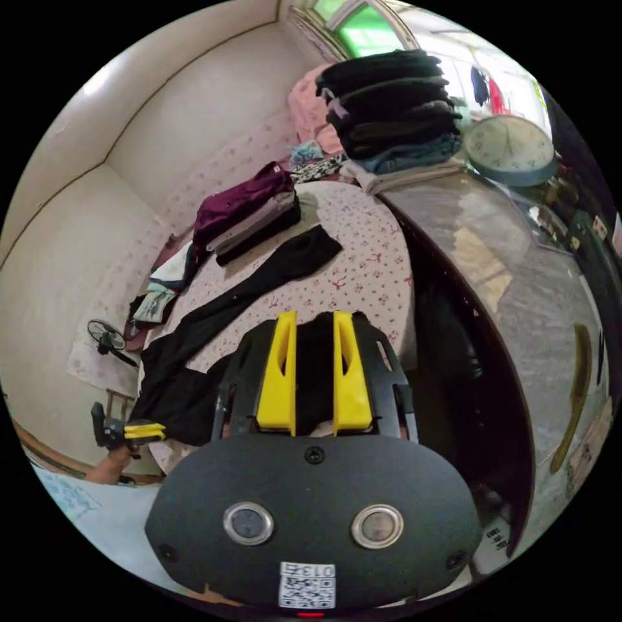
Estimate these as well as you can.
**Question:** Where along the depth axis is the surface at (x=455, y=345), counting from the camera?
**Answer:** It's roughly 50.8 centimeters from the lens.

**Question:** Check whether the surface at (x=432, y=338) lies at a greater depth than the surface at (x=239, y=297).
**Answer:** yes

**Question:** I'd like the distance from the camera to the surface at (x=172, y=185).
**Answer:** The depth is 167.1 centimeters.

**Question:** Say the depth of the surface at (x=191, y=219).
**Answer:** That's 214.1 centimeters.

